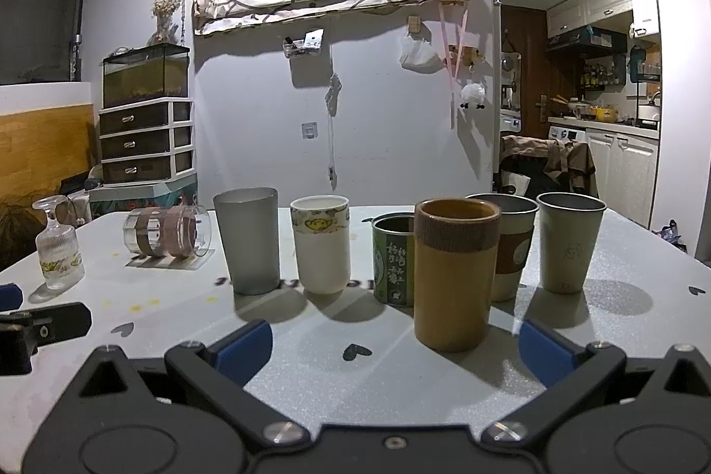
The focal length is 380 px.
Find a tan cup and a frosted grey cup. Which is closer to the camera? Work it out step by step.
Tan cup: pixel (455, 231), depth ≈ 28.1 cm
Frosted grey cup: pixel (246, 212), depth ≈ 38.3 cm
Comparison: 28.1 < 38.3
Closer: tan cup
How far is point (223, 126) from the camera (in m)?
1.276
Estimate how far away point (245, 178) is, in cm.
133.5
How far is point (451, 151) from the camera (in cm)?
132.6
